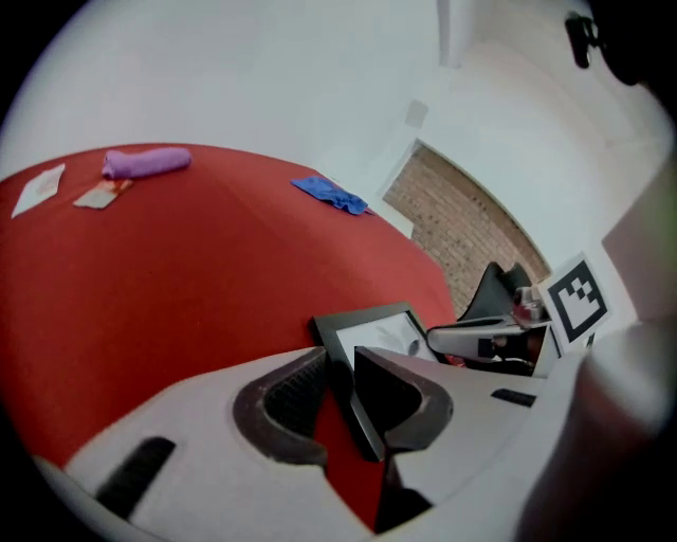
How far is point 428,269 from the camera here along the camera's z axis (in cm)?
48.2

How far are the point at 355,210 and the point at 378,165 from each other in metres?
1.13

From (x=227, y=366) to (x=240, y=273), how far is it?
81mm

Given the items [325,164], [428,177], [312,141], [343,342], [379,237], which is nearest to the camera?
[343,342]

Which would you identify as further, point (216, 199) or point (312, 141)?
point (312, 141)

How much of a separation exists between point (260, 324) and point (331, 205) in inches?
14.76

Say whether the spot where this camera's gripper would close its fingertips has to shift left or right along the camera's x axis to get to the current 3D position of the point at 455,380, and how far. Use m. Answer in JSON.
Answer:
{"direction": "right", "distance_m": 0.043}

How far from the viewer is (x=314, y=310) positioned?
0.486 ft

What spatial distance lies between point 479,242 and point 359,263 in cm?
173.8

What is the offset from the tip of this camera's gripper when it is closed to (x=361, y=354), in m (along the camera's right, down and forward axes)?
(0.007, 0.000, -0.016)

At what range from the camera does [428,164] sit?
1276mm

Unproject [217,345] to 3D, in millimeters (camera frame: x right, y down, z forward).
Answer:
(-79, 50, 85)

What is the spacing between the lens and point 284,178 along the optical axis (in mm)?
397

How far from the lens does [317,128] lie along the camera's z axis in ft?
1.90

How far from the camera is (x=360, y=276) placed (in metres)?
0.23

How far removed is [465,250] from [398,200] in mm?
868

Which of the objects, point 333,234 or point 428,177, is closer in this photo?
point 333,234

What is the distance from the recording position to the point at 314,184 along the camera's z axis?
1.518 ft

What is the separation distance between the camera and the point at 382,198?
5.214 feet

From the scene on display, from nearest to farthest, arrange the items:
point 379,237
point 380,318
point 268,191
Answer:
point 380,318 → point 268,191 → point 379,237

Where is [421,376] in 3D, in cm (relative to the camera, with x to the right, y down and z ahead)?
(3.8, 4.9, 6.1)

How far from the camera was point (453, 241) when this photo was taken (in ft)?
4.62

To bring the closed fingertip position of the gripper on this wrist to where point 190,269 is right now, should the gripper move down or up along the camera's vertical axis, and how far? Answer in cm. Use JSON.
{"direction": "up", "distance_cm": 5.4}

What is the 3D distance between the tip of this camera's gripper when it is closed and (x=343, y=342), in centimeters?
2.2

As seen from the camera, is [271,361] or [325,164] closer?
[271,361]

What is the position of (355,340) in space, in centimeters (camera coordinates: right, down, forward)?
(1.6, 6.3, 13.5)

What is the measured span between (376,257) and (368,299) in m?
0.13
